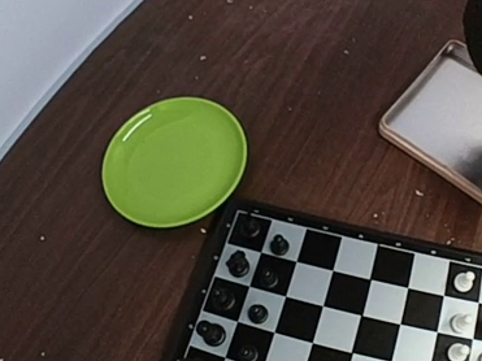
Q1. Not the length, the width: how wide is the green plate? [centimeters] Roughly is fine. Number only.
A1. 15

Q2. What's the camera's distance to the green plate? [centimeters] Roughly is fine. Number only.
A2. 44

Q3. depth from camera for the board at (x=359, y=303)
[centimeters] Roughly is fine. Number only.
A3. 34

